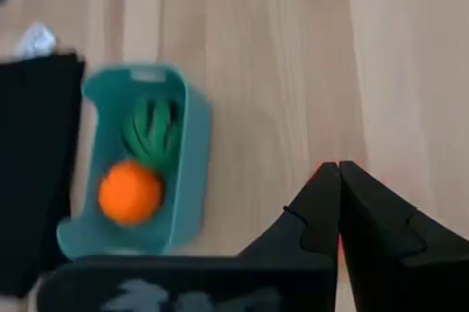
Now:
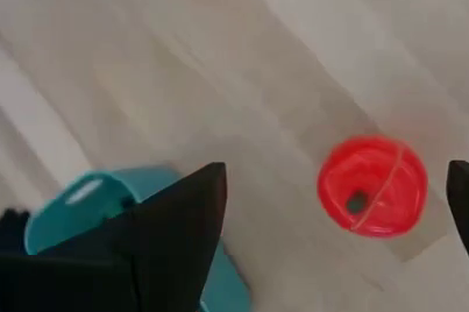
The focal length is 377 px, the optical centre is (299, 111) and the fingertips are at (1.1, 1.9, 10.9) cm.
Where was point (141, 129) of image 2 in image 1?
[209, 59]
